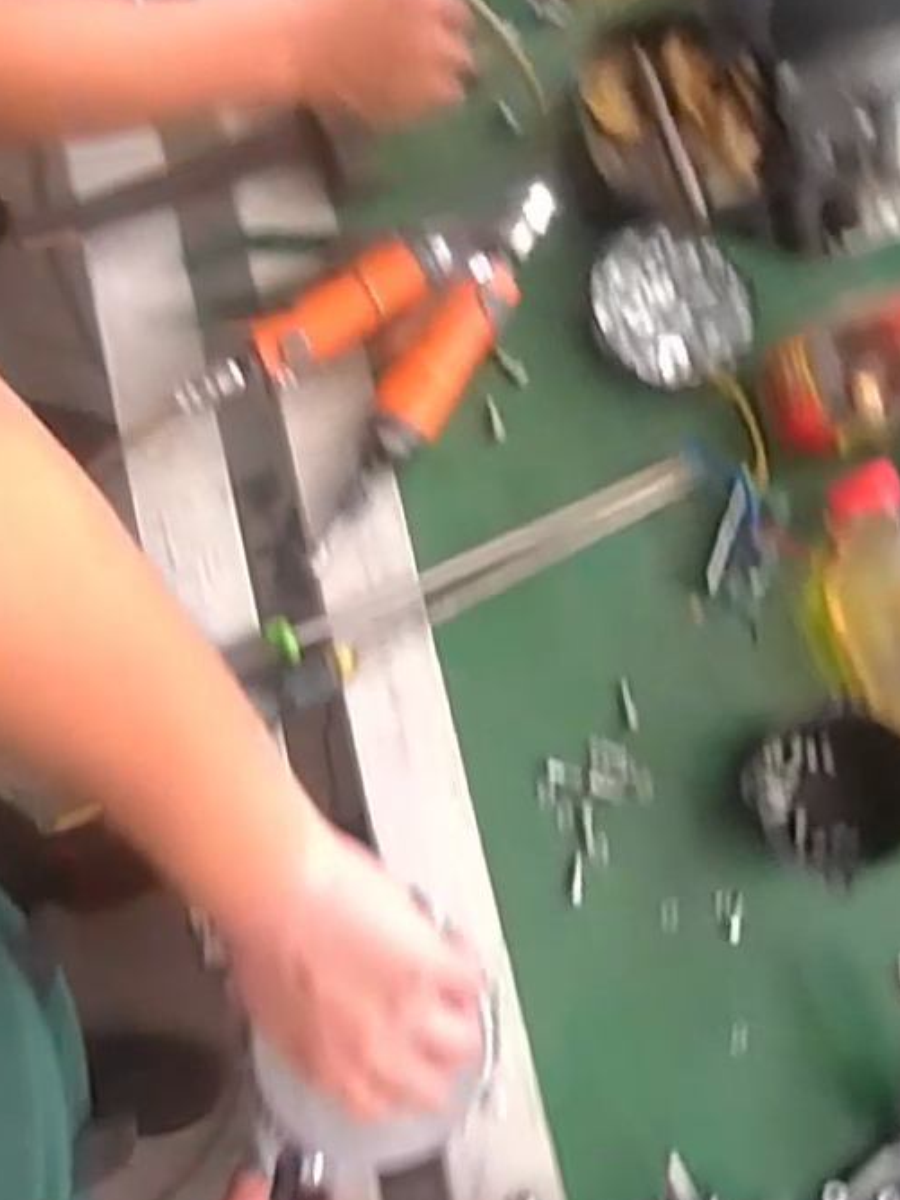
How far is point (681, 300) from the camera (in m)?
0.752
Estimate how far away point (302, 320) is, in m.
0.730
